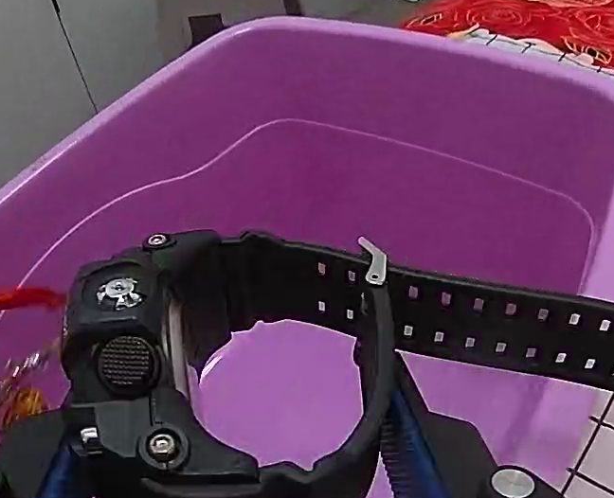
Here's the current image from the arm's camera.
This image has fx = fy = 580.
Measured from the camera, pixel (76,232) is 0.283 m away.
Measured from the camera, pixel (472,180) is 0.316 m away.
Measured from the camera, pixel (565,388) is 0.142 m away.
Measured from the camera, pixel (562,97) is 0.253 m away.
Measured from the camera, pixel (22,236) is 0.258 m away.
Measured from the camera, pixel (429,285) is 0.118 m away.
